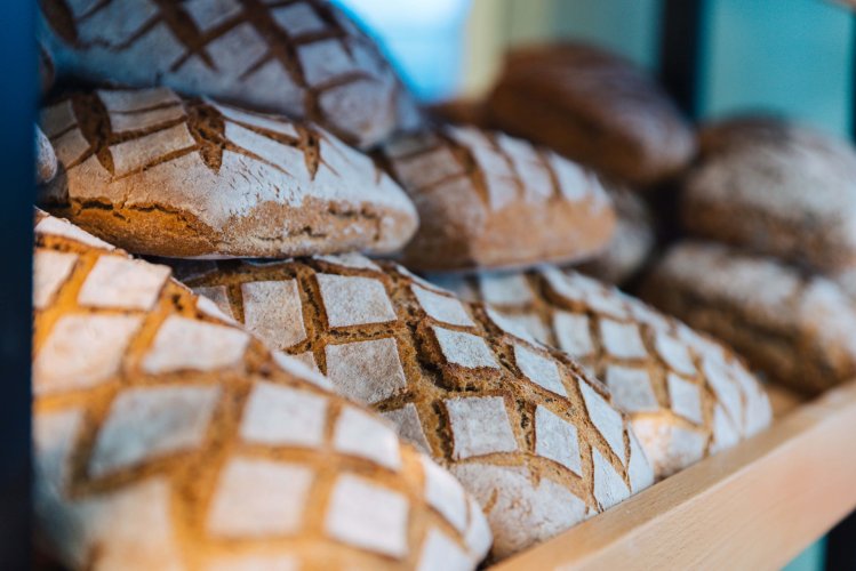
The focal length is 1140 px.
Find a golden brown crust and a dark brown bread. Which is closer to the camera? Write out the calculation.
Golden brown crust: pixel (592, 111), depth ≈ 103.2 cm
Dark brown bread: pixel (448, 385), depth ≈ 61.0 cm
Comparison: 61.0 < 103.2
Closer to the camera: dark brown bread
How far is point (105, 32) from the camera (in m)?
0.68
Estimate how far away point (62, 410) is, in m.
0.50
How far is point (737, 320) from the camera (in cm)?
95.5
